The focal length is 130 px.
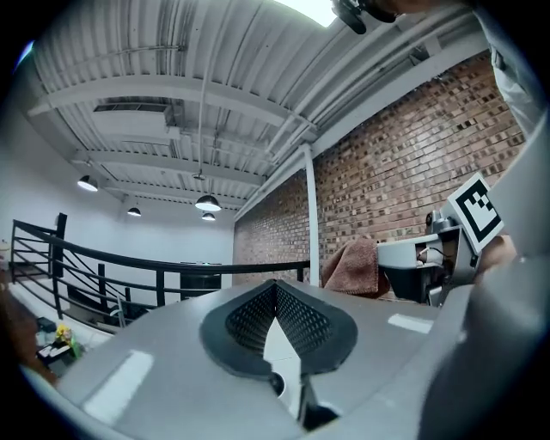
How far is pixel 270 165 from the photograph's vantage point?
2929 mm

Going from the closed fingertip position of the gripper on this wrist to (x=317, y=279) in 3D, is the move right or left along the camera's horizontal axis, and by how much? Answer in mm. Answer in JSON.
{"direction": "right", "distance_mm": 450}

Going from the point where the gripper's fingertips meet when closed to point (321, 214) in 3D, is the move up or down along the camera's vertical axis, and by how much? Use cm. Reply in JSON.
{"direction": "up", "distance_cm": 8.4}

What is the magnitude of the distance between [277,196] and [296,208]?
0.74m

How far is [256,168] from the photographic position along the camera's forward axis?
3040mm

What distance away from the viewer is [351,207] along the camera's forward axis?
1.18 m

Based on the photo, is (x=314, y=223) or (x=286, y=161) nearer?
(x=314, y=223)

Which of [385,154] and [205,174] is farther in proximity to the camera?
[205,174]

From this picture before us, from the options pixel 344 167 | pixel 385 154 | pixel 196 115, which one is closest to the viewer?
pixel 385 154

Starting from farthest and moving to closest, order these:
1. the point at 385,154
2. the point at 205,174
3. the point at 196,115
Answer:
the point at 205,174 → the point at 196,115 → the point at 385,154

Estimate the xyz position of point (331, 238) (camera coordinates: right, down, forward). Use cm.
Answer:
(62.9, 23.9, 135.3)

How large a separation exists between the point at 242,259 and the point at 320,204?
12.078ft

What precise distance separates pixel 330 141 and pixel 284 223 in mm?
1474

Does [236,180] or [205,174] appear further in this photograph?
[236,180]

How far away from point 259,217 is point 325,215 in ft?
6.94

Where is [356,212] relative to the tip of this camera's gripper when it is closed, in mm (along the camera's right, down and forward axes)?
(777, -94, 1013)

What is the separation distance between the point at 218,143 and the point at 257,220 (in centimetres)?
209.8

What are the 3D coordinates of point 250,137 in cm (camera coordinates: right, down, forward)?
(-42.3, -141.6, 209.6)

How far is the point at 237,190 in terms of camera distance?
4294 mm

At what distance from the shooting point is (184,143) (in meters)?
2.04

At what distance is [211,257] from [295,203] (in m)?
4.83

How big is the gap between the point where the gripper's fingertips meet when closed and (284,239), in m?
2.12

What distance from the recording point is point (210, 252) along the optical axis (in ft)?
17.11

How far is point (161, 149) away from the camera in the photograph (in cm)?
205.7

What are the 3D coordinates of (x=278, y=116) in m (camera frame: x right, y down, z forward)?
(0.059, -1.269, 1.397)

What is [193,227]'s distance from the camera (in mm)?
4944

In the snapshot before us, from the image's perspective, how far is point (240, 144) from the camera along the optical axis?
1.94 meters
